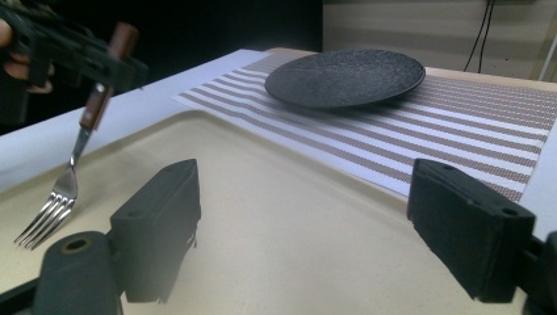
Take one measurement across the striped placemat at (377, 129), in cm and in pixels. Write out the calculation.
Actual size ≈ 42.0 cm
Edge pixels: (182, 103), (540, 151)
Apparent size = √((540 - 182)² + (151 - 103)²) = 361 px
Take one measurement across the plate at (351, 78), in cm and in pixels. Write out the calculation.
Actual size ≈ 20.2 cm
Edge pixels: (265, 84), (425, 72)
Apparent size = √((425 - 265)² + (84 - 72)²) = 160 px
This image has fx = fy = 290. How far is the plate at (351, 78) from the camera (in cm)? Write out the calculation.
Distance = focal length × actual size / apparent size = 290 × 20.2 / 160 = 36.6 cm
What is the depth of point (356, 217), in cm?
20.2
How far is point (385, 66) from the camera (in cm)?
40.5
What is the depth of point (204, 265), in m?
0.188
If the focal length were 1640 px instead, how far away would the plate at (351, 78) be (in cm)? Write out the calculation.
Distance = focal length × actual size / apparent size = 1640 × 20.2 / 160 = 207.1 cm
